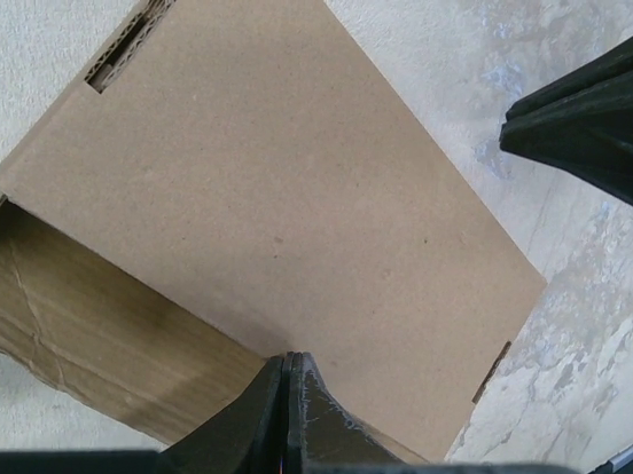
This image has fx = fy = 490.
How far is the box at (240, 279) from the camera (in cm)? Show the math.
Actual span ≈ 12.8 cm
Endpoints: (152, 434), (367, 59)
Span in pixels = sqrt((367 - 152)^2 + (434 - 59)^2) = 432 px
Distance = focal length * actual span / span in pixels = 490 * 12.8 / 432 = 14.5 cm
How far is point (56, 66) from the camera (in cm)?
14.9
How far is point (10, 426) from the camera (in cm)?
16.1
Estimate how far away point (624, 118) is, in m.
0.166
